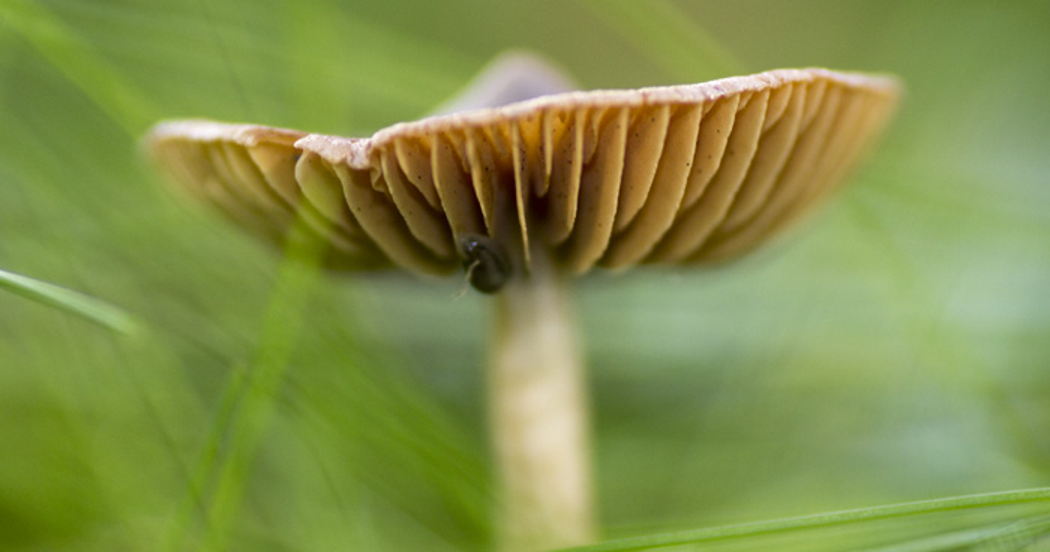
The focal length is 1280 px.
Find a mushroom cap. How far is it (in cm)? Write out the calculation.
Location: (549, 171)
Opposite edges: (183, 189), (879, 129)
Apparent size = √((879 − 183)² + (189 − 129)²) = 699 px
Actual size ≈ 3.9 cm
Distance from the camera = focal length × actual size ÷ apparent size = 1280 × 3.9 ÷ 699 = 7.1 cm
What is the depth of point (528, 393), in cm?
8.5
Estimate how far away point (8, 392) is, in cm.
9.4
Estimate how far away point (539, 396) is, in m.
0.085
